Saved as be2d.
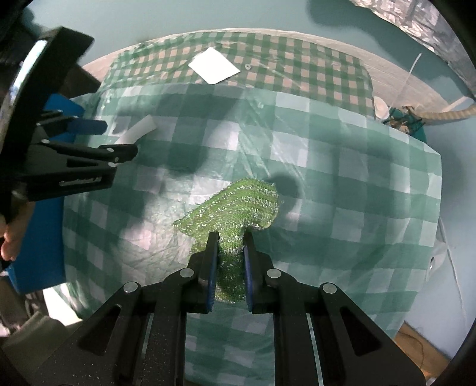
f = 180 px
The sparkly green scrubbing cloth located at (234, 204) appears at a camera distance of 5 inches.
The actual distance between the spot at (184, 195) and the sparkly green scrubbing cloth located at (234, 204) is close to 3 inches.
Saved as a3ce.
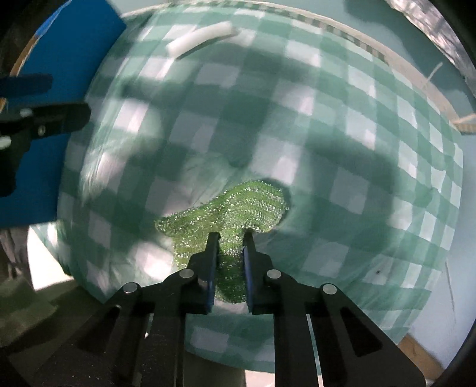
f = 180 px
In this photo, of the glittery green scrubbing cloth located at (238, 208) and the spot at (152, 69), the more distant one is the spot at (152, 69).
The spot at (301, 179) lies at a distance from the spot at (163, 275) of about 6 inches.
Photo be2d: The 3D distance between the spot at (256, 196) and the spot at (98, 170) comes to 4 inches.
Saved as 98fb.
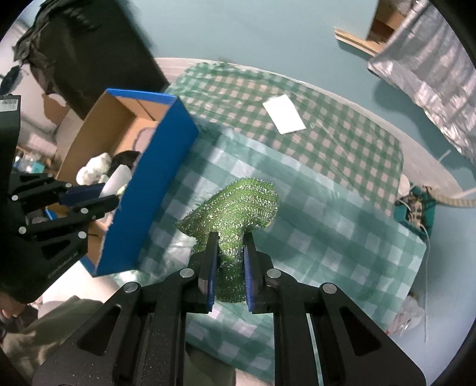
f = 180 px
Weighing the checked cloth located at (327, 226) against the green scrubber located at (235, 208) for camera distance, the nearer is the green scrubber.
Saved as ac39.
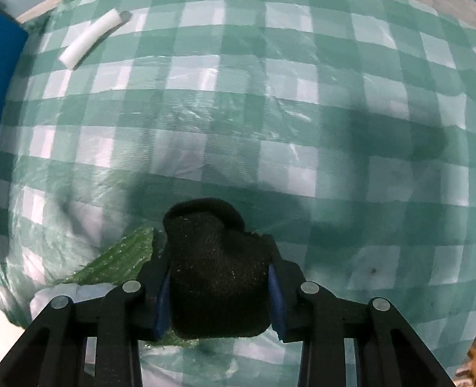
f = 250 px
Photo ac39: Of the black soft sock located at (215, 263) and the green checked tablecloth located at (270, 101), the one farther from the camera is the green checked tablecloth.
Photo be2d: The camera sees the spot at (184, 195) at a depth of 7 inches.
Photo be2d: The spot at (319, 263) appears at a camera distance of 6 inches.
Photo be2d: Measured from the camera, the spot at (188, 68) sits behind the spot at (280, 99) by 16 inches.
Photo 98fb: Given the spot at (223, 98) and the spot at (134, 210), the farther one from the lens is the spot at (223, 98).
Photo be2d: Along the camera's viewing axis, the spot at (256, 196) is 4 inches out.
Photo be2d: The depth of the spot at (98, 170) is 4 inches.
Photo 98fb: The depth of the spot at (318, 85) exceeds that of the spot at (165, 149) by 14 inches.
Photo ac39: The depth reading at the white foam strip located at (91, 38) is 6 inches.
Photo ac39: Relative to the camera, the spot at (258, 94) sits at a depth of 6 inches.
